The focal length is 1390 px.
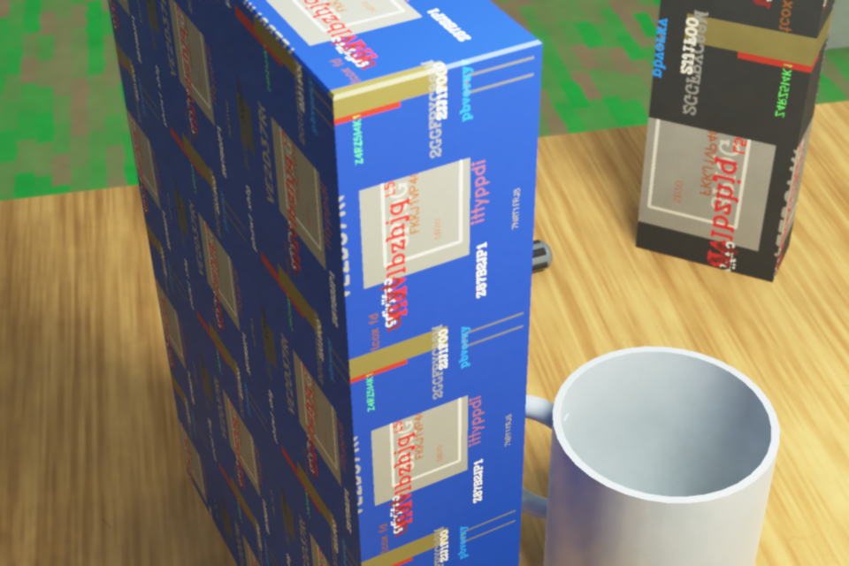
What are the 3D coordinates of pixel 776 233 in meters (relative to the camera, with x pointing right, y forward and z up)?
(0.194, 0.766, 0.027)

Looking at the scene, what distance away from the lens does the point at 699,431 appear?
2.000 ft

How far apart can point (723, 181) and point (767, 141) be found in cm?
3.7

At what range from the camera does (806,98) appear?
0.715m

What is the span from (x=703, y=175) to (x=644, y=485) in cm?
20.4

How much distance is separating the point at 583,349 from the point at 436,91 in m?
0.415

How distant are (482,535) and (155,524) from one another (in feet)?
0.796

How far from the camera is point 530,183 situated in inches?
14.89

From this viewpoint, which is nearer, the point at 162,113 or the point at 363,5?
the point at 363,5

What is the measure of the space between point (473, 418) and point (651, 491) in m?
0.245

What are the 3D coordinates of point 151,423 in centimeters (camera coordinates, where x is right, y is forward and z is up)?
(-13.8, 70.3, -7.1)

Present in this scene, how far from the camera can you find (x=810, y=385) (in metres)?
0.719

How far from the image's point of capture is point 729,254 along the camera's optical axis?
78.8 centimetres

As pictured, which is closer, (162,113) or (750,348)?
(162,113)

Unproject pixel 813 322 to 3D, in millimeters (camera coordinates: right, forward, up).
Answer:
(212, 759, -22)

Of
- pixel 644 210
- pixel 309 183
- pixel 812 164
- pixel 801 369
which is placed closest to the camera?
pixel 309 183

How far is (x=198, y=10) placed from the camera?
0.413 meters

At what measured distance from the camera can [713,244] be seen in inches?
31.05

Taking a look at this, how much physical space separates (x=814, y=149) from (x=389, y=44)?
1.980 ft

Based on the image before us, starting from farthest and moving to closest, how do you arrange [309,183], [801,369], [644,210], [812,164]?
[812,164] → [644,210] → [801,369] → [309,183]

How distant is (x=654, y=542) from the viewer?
53.7 cm

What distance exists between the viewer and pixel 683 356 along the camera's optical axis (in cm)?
59.0

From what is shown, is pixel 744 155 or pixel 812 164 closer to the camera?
pixel 744 155
